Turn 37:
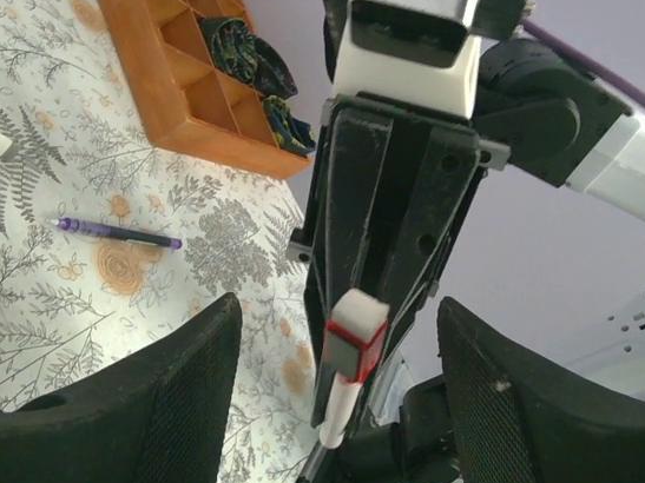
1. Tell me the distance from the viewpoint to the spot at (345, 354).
5.5 inches
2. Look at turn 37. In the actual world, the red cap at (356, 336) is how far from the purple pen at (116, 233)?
12.0 inches
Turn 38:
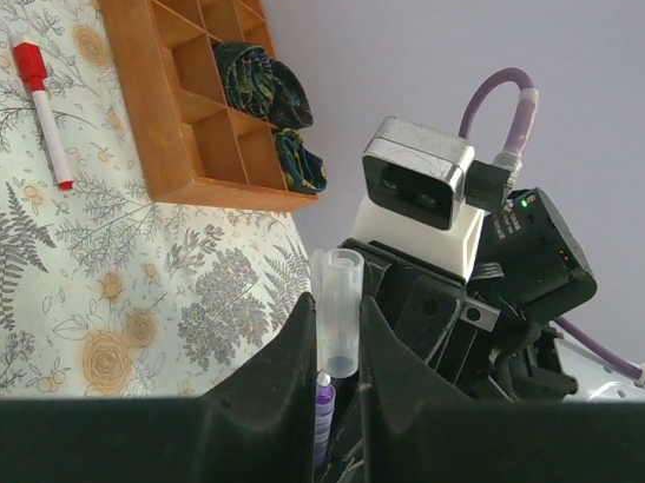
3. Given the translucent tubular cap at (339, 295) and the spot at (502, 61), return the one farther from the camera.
the spot at (502, 61)
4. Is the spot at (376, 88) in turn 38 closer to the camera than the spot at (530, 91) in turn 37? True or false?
false
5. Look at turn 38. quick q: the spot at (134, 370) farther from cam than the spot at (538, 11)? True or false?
false
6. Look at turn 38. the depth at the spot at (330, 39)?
27.2 inches
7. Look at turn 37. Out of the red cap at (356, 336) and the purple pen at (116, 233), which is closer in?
the red cap
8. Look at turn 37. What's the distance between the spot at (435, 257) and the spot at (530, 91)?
4.3 inches
